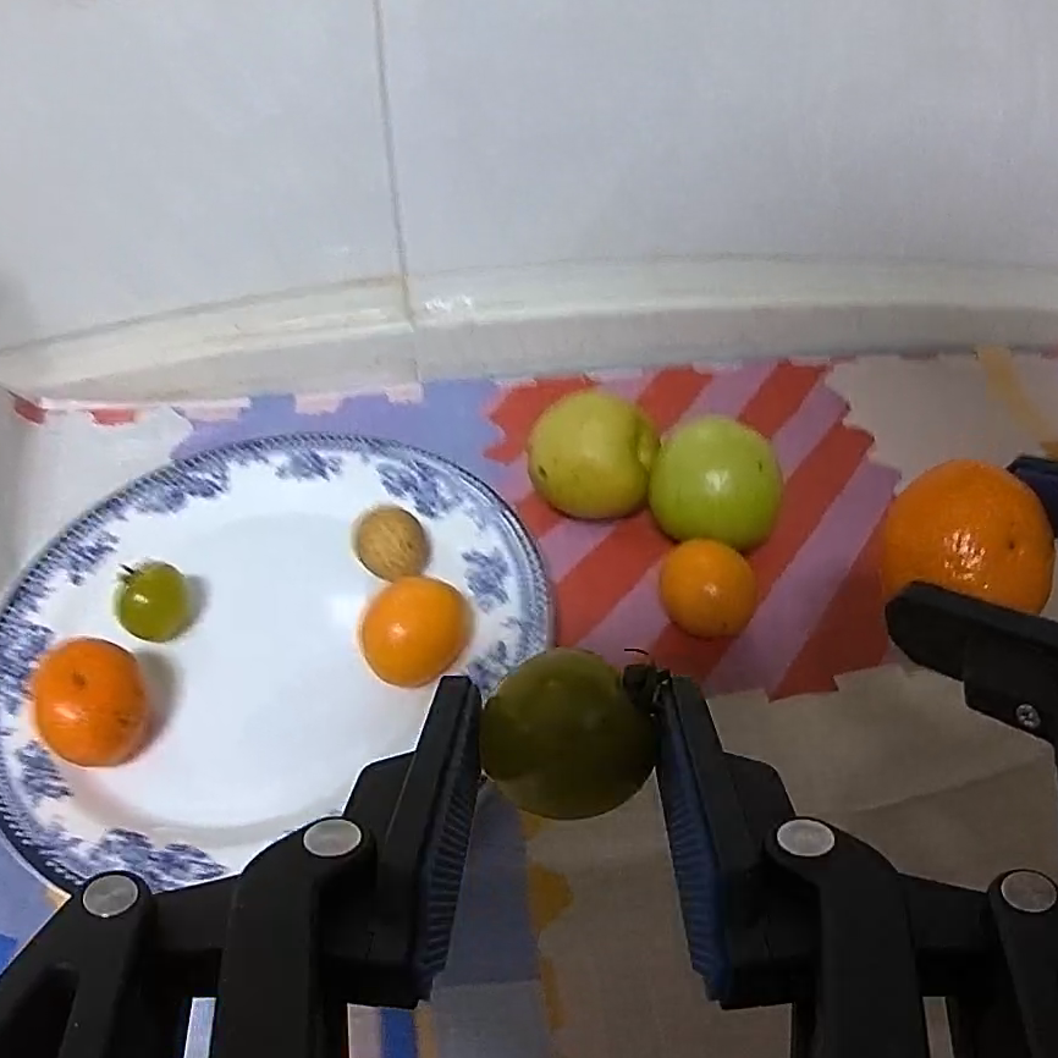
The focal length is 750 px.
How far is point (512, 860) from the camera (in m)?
0.188
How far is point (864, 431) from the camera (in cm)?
34.1
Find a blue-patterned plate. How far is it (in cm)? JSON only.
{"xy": [27, 632], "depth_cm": 23.4}
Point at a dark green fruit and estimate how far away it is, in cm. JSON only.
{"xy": [571, 732], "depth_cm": 10.7}
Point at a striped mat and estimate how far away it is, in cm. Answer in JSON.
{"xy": [821, 412], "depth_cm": 35.0}
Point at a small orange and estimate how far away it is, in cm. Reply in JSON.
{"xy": [707, 585], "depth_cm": 23.7}
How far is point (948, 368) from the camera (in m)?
0.373
